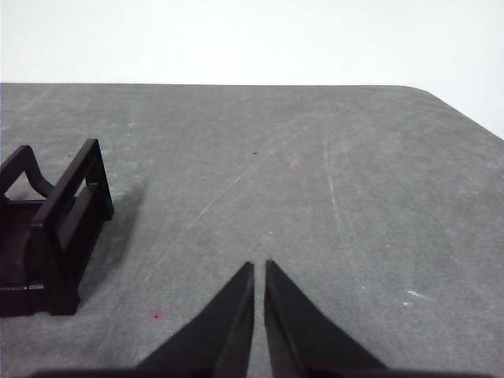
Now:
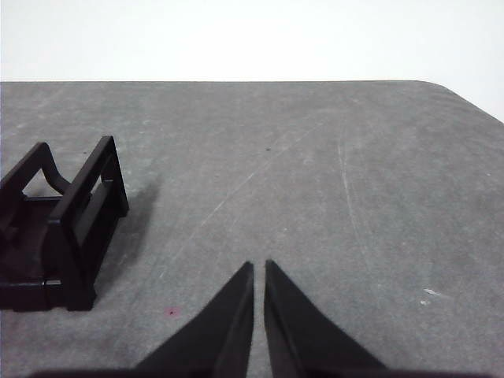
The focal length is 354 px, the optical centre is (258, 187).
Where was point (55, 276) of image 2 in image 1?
[38, 281]
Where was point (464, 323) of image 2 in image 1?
[445, 324]
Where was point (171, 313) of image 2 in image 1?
[156, 316]
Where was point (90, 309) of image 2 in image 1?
[73, 313]
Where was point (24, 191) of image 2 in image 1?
[6, 195]
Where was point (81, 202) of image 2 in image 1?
[65, 206]
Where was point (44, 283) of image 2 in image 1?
[26, 287]
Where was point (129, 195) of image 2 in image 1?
[114, 199]
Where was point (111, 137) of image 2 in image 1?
[96, 140]
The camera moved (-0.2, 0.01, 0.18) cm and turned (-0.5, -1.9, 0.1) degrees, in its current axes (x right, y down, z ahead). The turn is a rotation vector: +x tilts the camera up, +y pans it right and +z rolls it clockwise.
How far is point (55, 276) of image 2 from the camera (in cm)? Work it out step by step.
Match in image 1: (38, 281)
Lens distortion: small
Corrected for the turn = (38, 281) rotated by (0.5, 1.9, -0.1) degrees = (55, 276)
Shift in x = 55 - 55 = 0 px, too small to triangulate
Estimated depth: about 24.0 cm
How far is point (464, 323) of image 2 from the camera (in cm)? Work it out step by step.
Match in image 1: (445, 324)
Lens distortion: small
Corrected for the turn = (445, 324) rotated by (0.5, 1.9, -0.1) degrees = (460, 323)
Shift in x = 460 - 464 = -4 px, too small to triangulate
Estimated depth: about 24.3 cm
